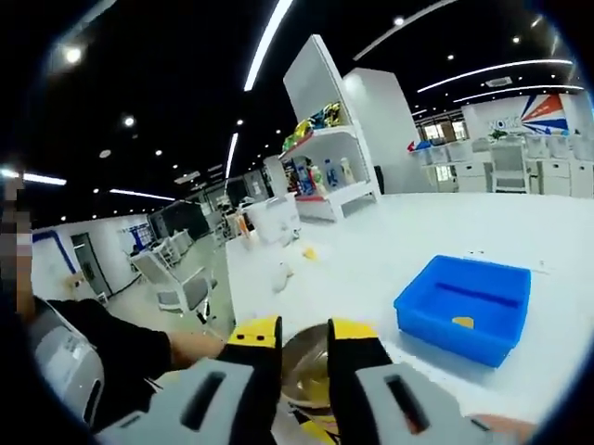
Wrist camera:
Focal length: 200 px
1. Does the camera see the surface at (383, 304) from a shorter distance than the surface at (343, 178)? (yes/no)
Yes
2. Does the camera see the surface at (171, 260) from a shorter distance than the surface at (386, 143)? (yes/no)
No
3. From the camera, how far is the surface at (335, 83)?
Somewhere near 1.1 metres.
